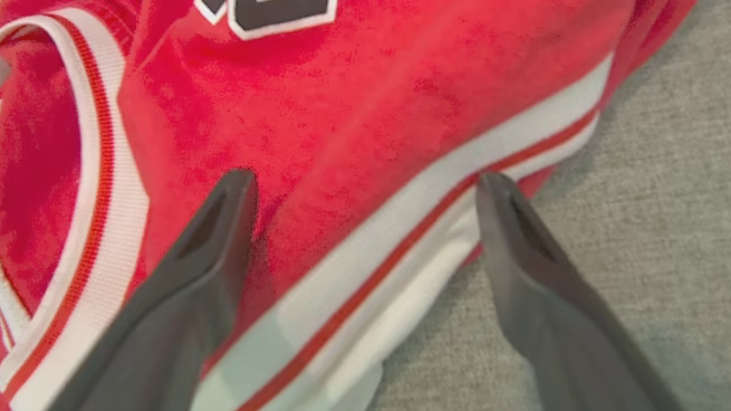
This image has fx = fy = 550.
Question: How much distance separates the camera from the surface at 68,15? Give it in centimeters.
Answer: 14.4 centimeters

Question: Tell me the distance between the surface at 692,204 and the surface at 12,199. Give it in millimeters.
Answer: 156 millimeters

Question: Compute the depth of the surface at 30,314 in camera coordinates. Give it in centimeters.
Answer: 12.9 centimeters

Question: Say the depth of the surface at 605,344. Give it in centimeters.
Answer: 7.0 centimeters

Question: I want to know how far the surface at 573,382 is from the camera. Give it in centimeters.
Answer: 7.0 centimeters

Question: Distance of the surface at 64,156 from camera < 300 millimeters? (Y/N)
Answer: Y

